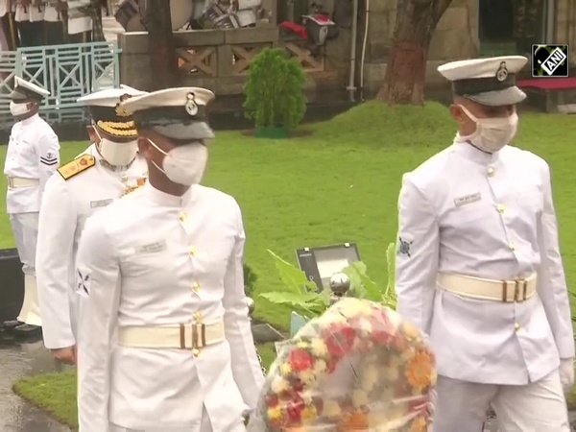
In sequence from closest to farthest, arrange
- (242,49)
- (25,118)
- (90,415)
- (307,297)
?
(90,415)
(307,297)
(25,118)
(242,49)

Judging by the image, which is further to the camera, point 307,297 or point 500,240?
point 307,297

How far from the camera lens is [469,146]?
810 centimetres

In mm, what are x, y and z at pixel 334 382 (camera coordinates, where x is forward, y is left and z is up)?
(5659, -131, -468)

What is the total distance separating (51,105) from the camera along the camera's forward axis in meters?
29.8

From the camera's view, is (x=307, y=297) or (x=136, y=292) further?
(x=307, y=297)

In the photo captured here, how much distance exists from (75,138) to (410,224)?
62.0ft

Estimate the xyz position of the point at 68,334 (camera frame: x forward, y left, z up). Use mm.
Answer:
(8626, 940, -508)

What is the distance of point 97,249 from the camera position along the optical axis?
6.86 m

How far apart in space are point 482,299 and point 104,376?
176cm

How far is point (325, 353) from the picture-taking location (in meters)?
5.65

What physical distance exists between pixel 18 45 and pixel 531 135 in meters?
10.5

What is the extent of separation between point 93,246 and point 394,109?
67.2ft

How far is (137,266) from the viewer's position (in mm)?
6853

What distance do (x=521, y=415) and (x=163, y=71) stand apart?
23.5m

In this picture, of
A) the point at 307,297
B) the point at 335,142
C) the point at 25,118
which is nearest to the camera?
the point at 307,297

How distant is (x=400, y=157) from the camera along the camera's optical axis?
24.1 m

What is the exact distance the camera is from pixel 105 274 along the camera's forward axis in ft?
22.4

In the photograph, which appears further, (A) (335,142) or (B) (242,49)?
(B) (242,49)

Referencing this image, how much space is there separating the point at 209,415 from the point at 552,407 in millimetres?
1577

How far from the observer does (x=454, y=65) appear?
8163mm

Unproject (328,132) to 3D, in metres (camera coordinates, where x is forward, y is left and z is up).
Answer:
(26.90, -0.55, 1.12)

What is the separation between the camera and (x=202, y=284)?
6.98m
